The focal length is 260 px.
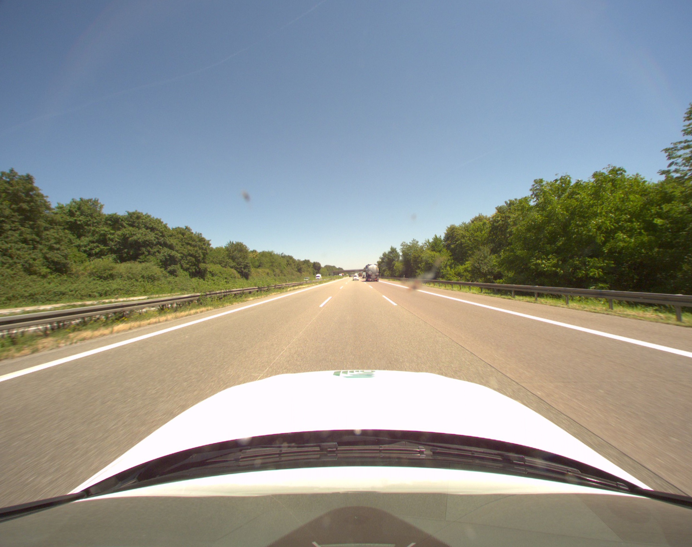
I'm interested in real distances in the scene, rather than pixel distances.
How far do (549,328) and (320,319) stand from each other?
263 inches

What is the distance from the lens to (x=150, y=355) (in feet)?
17.0

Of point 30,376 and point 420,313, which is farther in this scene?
point 420,313

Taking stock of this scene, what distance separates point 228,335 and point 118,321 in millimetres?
5054

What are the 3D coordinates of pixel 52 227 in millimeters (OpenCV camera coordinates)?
(-36432, -5326, 31618)

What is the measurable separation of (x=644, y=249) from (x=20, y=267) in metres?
50.5

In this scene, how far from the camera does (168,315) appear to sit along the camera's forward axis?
10568mm

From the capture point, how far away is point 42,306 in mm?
6837

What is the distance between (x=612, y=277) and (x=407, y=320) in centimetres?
1610

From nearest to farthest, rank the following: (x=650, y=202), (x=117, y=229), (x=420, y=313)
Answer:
(x=420, y=313) < (x=650, y=202) < (x=117, y=229)

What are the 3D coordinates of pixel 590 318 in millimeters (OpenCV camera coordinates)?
(7466, 1439, 8080)

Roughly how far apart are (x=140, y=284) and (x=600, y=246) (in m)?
49.3

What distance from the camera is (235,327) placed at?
7885 millimetres

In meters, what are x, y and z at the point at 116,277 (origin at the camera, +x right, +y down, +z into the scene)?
(-31.31, 0.75, 34.56)

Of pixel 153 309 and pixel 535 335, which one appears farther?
pixel 153 309

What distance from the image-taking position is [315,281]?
168 ft

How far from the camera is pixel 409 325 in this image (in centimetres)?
757

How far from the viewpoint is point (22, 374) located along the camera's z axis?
14.0 ft

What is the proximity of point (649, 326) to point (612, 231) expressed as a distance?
12019 millimetres

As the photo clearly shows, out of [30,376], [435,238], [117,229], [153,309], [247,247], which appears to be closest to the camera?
[30,376]

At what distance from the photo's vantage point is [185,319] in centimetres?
979

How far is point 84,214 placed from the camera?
37333 mm

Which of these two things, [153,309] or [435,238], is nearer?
[153,309]
